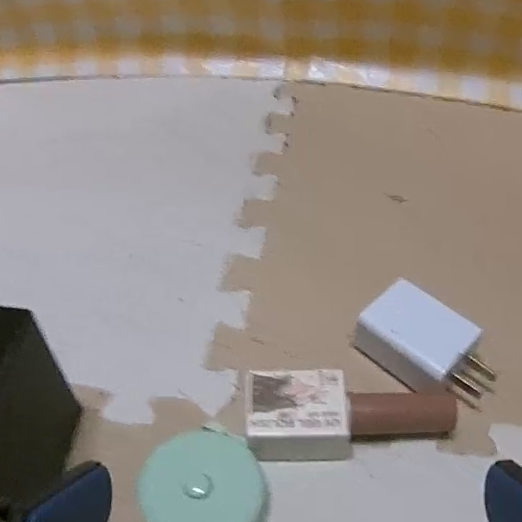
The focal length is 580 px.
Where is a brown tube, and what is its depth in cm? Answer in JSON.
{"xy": [375, 412], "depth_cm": 22.5}
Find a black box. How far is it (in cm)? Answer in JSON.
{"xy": [23, 441], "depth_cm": 18.4}
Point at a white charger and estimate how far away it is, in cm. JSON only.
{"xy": [423, 341], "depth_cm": 24.1}
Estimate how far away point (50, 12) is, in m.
0.388
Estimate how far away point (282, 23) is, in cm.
38.9
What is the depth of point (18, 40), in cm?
41.5
